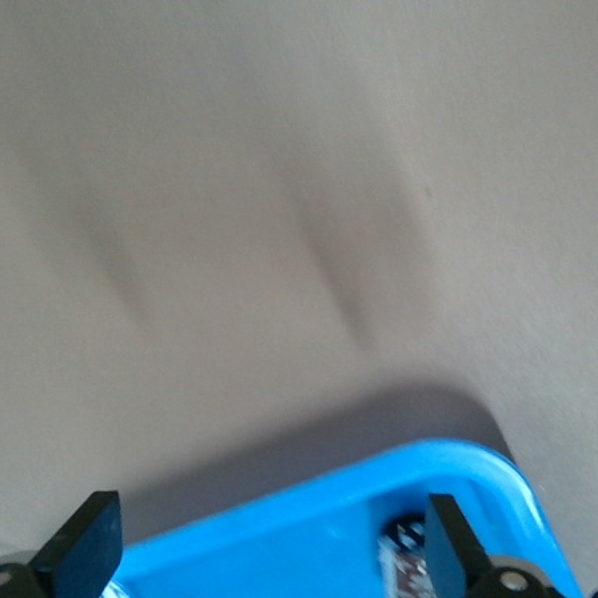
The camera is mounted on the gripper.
pre-approach end effector alignment for the capacitor at <407, 585>:
54 mm to the right; 54 mm down
depth reading for the capacitor at <407, 585>:
221 mm
